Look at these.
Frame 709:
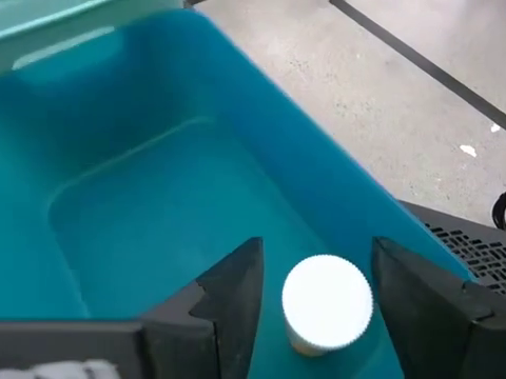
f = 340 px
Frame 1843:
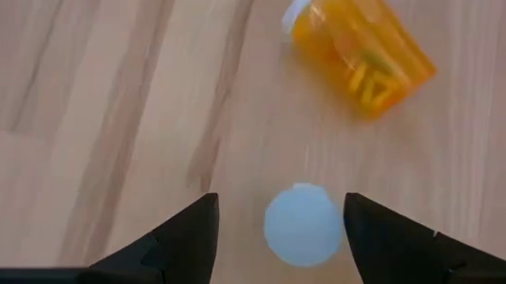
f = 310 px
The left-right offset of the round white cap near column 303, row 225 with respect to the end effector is 0.007 meters right.
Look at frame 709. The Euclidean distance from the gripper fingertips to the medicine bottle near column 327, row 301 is 0.020 meters.
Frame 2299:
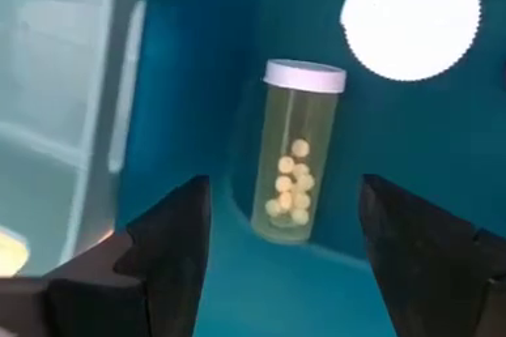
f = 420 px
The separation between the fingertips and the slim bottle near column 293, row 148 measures 0.038 meters.
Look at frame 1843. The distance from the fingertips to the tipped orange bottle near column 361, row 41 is 0.086 meters.
